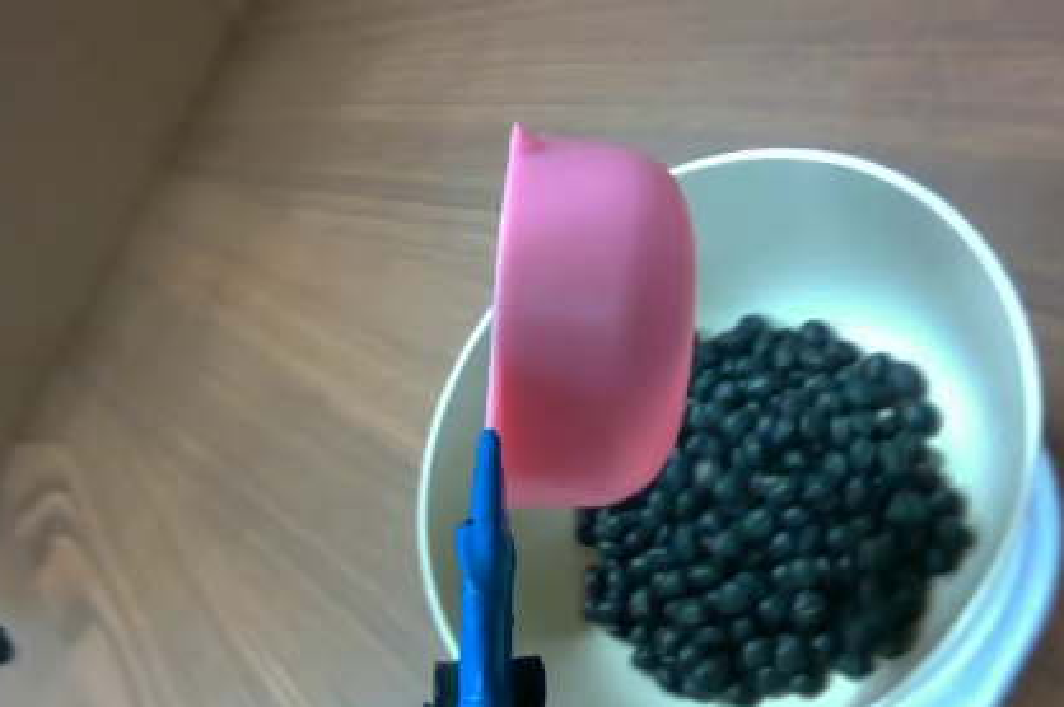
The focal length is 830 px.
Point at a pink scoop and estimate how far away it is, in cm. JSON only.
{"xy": [596, 245], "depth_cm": 13.6}
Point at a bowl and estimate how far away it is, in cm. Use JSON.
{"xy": [836, 242], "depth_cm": 22.7}
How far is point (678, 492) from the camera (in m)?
0.254
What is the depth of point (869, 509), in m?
0.226
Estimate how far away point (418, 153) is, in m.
0.523
